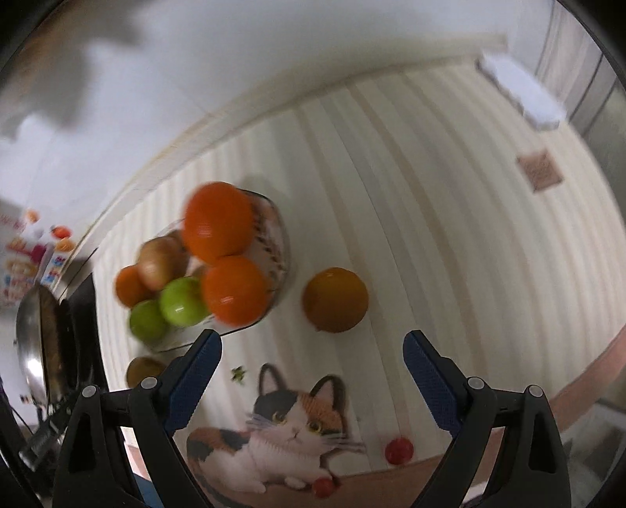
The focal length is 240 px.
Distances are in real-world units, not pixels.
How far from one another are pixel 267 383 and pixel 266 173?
242mm

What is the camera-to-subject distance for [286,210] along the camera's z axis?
26.0 cm

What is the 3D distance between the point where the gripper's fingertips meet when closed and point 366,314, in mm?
99

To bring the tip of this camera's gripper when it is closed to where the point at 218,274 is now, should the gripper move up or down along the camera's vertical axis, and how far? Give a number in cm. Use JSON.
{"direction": "up", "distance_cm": 2.8}

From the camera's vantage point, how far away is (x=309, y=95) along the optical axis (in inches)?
11.07

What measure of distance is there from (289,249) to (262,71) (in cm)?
23.9

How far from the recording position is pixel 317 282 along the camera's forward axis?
19.0cm

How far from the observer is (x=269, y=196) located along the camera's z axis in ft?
0.888

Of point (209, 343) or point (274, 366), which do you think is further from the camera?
point (274, 366)

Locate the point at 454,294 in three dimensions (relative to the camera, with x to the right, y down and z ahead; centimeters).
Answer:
(13.0, 2.7, 19.4)

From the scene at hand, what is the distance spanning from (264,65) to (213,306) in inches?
11.49

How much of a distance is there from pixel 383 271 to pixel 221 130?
29.4cm

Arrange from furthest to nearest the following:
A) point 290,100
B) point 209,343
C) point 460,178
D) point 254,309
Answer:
point 290,100 > point 460,178 > point 254,309 > point 209,343

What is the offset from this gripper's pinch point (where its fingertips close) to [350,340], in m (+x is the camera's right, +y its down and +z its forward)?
(0.034, 0.033, 0.086)

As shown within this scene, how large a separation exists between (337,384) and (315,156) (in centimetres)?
24.6

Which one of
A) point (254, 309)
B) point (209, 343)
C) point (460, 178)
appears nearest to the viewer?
point (209, 343)

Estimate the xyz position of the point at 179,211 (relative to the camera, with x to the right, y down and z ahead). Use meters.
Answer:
(-0.197, -0.080, 0.317)

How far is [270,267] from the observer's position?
239 mm

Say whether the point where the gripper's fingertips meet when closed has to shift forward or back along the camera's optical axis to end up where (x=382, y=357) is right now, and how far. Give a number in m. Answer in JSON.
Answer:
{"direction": "forward", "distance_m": 0.075}

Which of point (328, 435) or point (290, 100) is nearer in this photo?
point (328, 435)

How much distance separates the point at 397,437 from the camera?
7.14 inches

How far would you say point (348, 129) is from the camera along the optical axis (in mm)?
258

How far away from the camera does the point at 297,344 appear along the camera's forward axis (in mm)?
229

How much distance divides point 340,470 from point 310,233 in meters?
0.260

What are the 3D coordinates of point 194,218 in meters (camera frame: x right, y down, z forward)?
(-0.106, -0.042, 0.199)

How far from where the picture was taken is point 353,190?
9.51 inches

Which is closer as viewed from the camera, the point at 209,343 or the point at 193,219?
the point at 209,343
